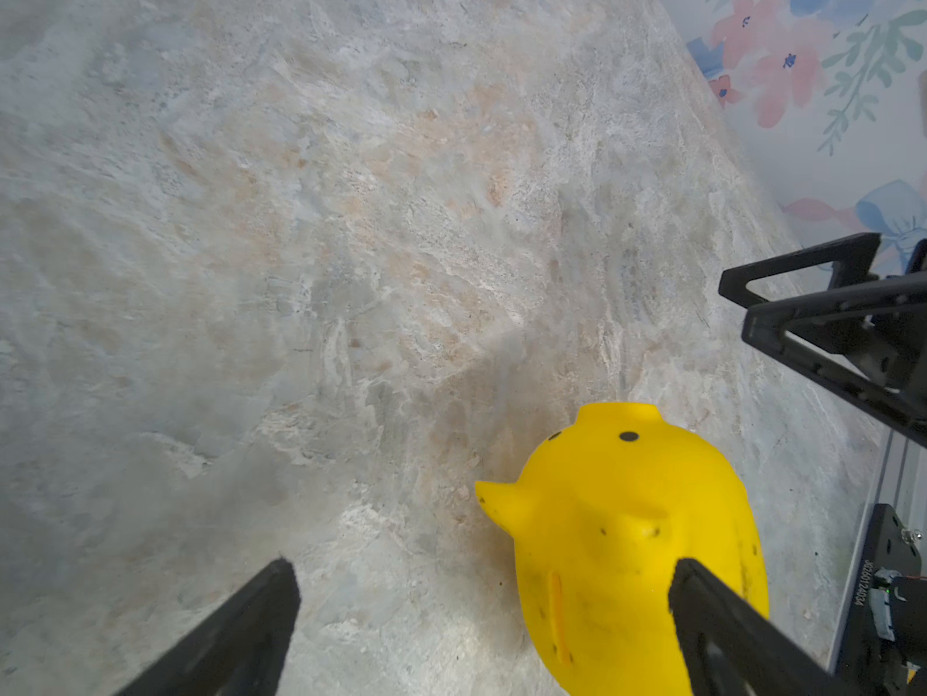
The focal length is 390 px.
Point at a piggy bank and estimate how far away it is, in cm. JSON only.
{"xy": [625, 497], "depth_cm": 13.3}
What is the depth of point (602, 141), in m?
0.333
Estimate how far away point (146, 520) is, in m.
0.143
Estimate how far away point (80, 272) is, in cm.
15.2
